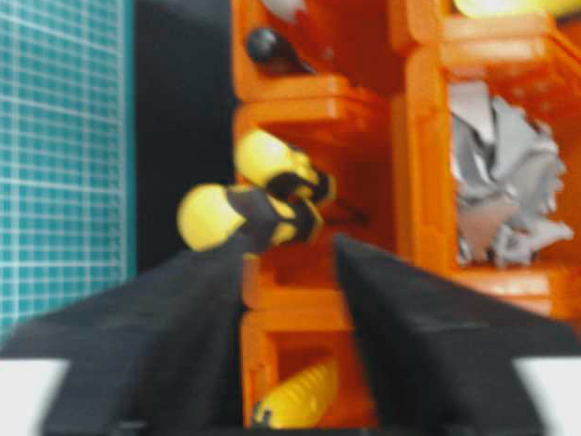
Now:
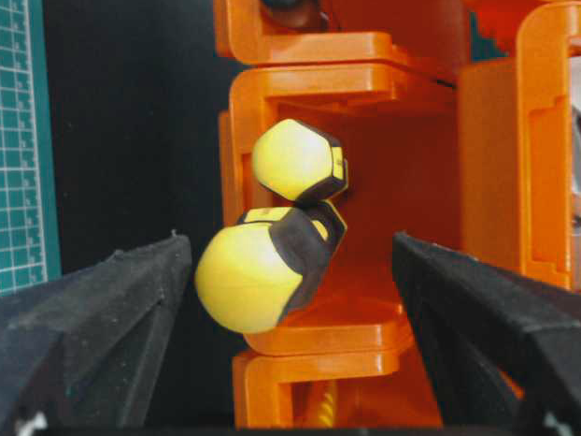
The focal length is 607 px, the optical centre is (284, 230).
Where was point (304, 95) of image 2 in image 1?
[286, 122]
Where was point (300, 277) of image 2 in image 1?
[239, 220]
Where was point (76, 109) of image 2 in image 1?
[155, 152]
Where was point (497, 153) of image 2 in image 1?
[407, 153]
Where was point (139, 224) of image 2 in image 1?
hidden
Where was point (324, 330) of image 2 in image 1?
[298, 291]
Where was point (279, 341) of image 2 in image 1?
[267, 299]
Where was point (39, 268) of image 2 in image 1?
[120, 266]
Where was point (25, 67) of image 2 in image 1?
[118, 120]
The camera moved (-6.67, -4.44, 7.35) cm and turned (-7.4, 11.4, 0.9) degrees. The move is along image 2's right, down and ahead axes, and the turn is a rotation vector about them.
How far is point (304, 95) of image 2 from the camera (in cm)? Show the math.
Match in image 1: (286, 122)
Lens distortion: small
Without the rotation = (286, 122) rotated by (7.4, -11.4, -0.9) degrees = (159, 36)
Parallax in x = 159 − 304 = -145 px
Pixels from centre = 159 − 284 = -125 px
Depth = (focal length × move right − pixels from centre × move ahead) / parallax = (607 × (-6.67) − (-125) × 7.35) / (-145) = (-4048.69 − (-918.75)) / (-145) = -3129.94 / (-145) = 21.6 cm
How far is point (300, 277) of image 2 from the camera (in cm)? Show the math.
Match in image 1: (239, 220)
Lens distortion: small
Without the rotation = (239, 220) rotated by (7.4, -11.4, -0.9) degrees = (112, 141)
Parallax in x = 112 − 300 = -188 px
Pixels from centre = 112 − 284 = -172 px
Depth = (focal length × move right − pixels from centre × move ahead) / parallax = (607 × (-6.67) − (-172) × 7.35) / (-188) = (-4048.69 − (-1264.2)) / (-188) = -2784.49 / (-188) = 14.8 cm
